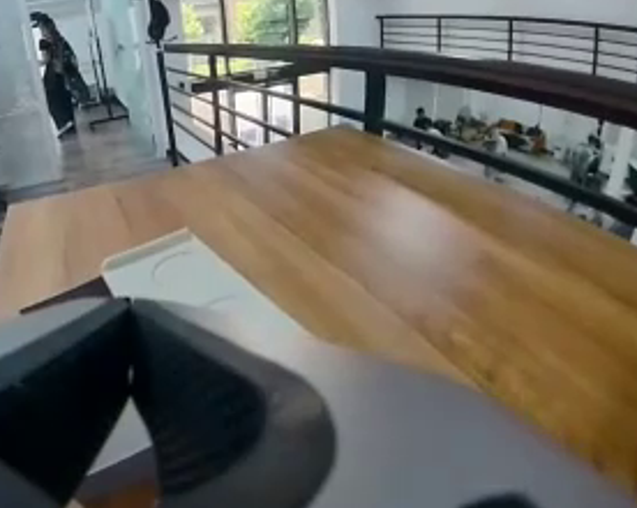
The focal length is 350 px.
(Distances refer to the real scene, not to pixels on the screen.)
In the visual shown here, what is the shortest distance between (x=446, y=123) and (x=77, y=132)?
6082 millimetres

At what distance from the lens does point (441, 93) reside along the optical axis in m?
6.28

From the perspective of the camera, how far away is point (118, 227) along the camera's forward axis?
0.61m

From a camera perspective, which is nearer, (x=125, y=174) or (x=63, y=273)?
(x=63, y=273)

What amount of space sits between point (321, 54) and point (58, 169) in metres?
2.29

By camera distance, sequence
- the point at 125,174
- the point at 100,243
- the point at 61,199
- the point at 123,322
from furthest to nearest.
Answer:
the point at 125,174
the point at 61,199
the point at 100,243
the point at 123,322

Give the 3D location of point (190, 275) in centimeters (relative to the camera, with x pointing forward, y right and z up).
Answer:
(43.0, -15.3, -3.3)

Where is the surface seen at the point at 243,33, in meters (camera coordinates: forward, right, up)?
(5.609, -1.081, 3.997)

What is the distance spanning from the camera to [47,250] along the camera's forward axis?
518 millimetres

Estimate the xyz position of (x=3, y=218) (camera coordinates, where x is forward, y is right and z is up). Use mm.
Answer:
(1704, -2025, 92)

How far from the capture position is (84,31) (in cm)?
305.0

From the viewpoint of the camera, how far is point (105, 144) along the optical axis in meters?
2.87

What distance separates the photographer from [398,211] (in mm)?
728

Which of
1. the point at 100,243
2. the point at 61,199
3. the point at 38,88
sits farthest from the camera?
the point at 38,88

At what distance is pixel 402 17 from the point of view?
6.37 m

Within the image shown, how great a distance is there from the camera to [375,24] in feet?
22.47

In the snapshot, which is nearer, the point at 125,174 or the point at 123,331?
the point at 123,331

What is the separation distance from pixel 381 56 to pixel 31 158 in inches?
101.40

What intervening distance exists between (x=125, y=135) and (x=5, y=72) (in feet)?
5.27

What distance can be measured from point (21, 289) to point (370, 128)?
1.11m

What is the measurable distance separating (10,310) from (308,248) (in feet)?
1.60

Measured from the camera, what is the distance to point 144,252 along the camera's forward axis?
1.429ft

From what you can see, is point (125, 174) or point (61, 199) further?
point (125, 174)
